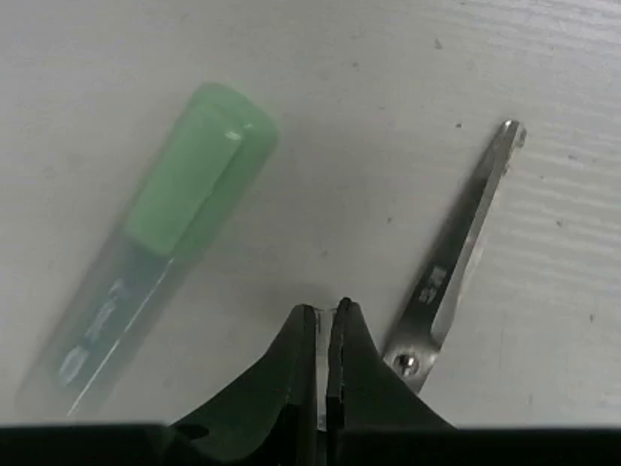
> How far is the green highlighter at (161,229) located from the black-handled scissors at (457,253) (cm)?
8
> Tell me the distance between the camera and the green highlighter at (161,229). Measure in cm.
15
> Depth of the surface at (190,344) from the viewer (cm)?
18
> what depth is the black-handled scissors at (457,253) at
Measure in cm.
16
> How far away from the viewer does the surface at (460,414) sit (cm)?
17
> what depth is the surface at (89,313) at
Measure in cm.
17
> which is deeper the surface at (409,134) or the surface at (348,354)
surface at (409,134)
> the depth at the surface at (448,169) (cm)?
15
